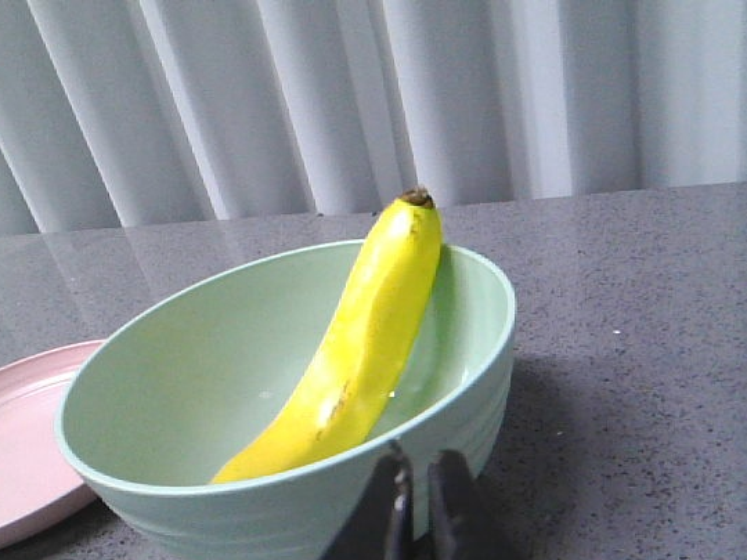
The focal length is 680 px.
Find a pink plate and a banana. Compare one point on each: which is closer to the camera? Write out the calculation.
Pink plate: at (20, 487), depth ≈ 39.8 cm
Banana: at (339, 397), depth ≈ 32.2 cm
Depths: 32.2 < 39.8
Closer to the camera: banana
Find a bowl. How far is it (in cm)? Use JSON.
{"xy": [186, 383], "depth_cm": 36.2}
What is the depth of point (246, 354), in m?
0.380
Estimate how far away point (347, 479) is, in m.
0.221
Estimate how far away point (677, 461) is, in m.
0.315
